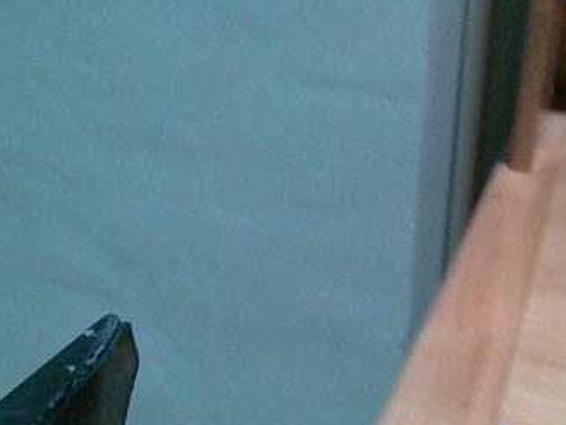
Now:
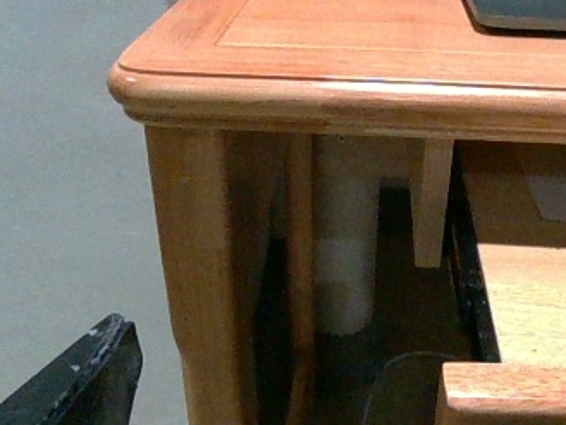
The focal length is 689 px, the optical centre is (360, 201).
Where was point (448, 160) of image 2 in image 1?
out of view
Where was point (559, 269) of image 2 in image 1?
out of view
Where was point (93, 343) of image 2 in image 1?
on the gripper
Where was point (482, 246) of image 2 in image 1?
out of view
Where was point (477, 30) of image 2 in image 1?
out of view
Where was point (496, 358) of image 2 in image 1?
out of view
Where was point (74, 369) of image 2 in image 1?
on the gripper
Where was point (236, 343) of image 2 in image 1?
out of view
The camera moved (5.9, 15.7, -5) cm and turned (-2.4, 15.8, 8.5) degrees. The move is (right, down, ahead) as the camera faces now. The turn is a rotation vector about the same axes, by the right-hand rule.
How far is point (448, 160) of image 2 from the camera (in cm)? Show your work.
Same point in image 1: out of view, so can't triangulate
Depth ≈ 33.6 cm
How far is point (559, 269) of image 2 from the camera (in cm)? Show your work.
Same point in image 1: out of view, so can't triangulate
Depth ≈ 31.6 cm
